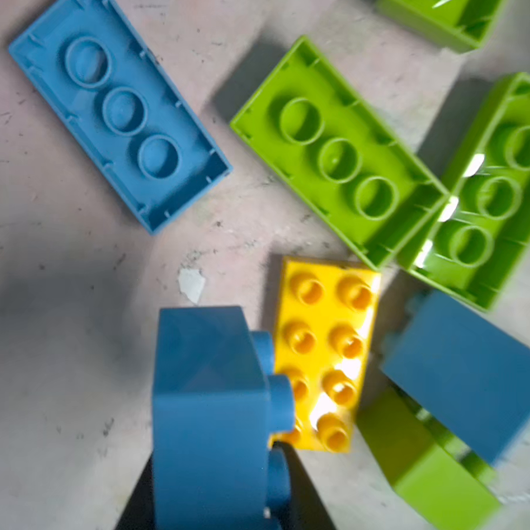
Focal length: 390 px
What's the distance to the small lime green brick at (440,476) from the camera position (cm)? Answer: 12.1 centimetres
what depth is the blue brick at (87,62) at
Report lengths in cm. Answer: 11.6 centimetres
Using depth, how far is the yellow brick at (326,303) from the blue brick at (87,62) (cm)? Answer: 10.2 centimetres
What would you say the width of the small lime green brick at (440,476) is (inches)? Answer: 0.9 inches
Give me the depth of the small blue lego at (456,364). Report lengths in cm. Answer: 12.2 centimetres
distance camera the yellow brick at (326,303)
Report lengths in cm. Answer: 13.0 centimetres
